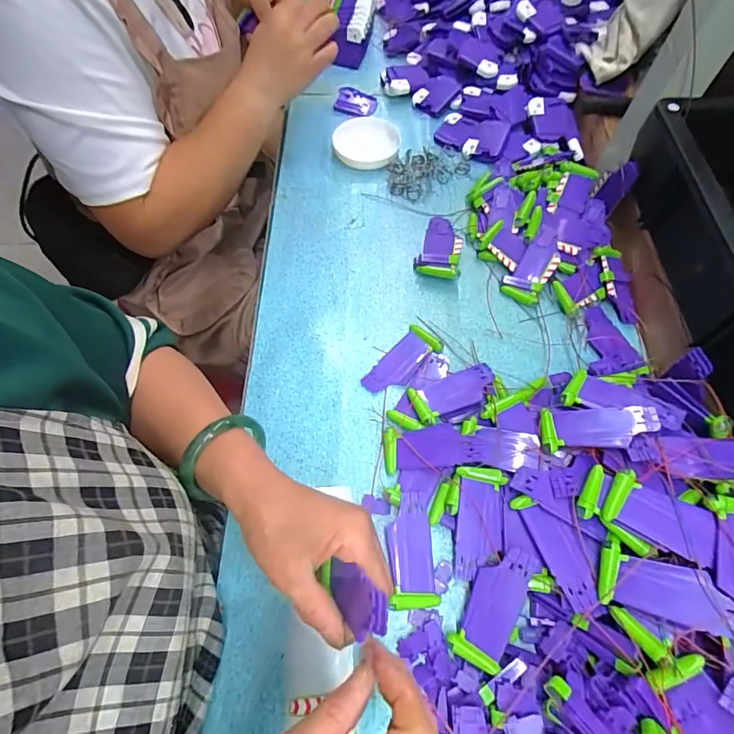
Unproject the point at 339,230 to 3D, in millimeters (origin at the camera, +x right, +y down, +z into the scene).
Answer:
(-35, -172, 540)

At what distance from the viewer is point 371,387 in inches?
17.32

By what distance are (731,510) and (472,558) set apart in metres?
0.188

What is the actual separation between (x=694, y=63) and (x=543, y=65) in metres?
0.265

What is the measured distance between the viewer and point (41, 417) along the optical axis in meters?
0.232

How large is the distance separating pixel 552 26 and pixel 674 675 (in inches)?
30.08

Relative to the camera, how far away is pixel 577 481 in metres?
0.350

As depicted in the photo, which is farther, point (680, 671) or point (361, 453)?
point (361, 453)

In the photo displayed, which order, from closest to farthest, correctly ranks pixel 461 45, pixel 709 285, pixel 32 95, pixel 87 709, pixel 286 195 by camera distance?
pixel 87 709 < pixel 709 285 < pixel 32 95 < pixel 286 195 < pixel 461 45

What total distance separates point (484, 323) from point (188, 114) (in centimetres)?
44.2

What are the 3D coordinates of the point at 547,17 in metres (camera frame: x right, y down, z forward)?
(0.259, -0.501, 0.615)

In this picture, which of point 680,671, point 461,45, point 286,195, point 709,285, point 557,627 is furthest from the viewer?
point 461,45

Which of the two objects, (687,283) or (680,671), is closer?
(680,671)

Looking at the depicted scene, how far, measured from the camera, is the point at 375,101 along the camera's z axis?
0.662 meters

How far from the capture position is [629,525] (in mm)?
320

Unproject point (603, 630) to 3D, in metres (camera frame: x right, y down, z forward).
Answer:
(0.174, 0.193, 0.314)

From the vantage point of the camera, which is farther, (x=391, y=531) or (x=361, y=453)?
(x=361, y=453)

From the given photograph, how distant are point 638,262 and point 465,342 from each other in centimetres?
21.1

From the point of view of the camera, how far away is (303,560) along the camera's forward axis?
261mm

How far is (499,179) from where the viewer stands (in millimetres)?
527

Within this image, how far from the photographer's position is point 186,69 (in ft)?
1.626

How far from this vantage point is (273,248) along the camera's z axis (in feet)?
1.723

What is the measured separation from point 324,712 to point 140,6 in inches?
25.45
